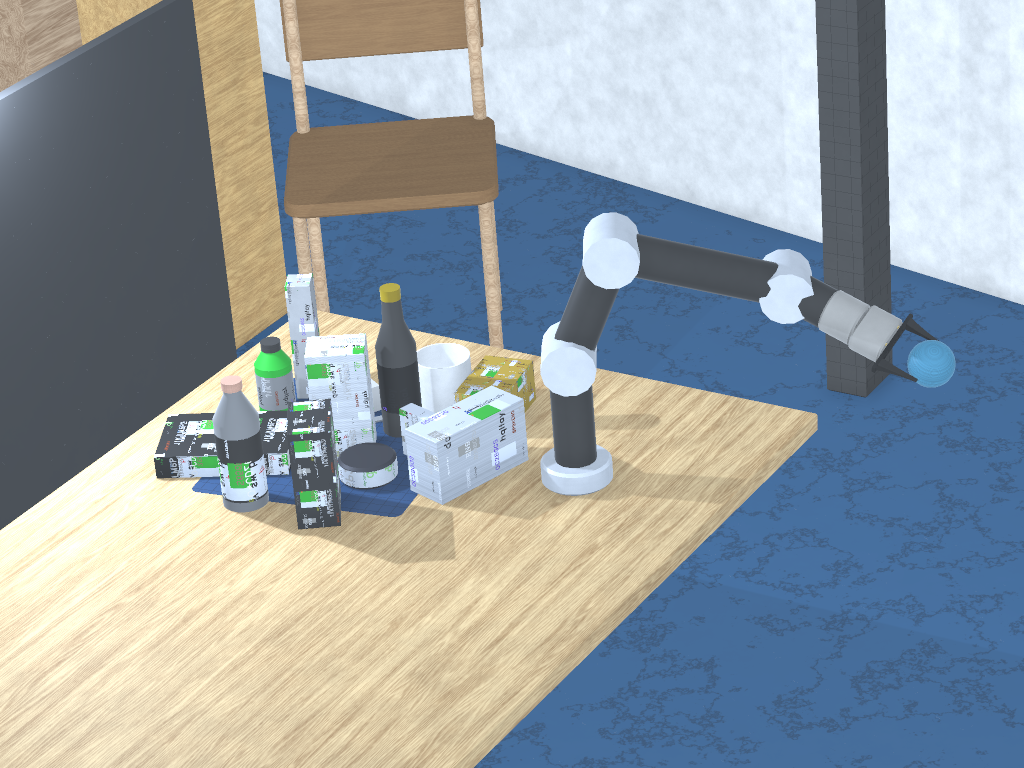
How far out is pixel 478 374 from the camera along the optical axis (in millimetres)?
4756

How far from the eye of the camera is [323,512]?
4.505 meters

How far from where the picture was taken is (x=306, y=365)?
4.620m

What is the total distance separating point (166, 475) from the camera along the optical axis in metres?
4.677

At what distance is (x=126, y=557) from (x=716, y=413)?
2.943ft

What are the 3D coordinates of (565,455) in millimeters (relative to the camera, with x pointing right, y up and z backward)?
(75, -101, -4540)

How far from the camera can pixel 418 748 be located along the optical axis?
13.139 ft

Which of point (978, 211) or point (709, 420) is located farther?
point (978, 211)

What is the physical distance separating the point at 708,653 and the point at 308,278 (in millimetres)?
1346

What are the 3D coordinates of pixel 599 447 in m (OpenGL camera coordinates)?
(0.125, -0.091, -4.594)

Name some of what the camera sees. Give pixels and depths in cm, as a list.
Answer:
- box (301, 323): 481.2 cm

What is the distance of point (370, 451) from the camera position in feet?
15.198

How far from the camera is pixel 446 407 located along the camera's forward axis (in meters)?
4.777

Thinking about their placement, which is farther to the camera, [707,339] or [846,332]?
[707,339]

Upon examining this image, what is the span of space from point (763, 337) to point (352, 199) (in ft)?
3.170

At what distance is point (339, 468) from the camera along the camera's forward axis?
15.145ft

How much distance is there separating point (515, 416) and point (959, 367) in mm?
2300

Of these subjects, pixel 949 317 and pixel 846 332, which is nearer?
pixel 846 332
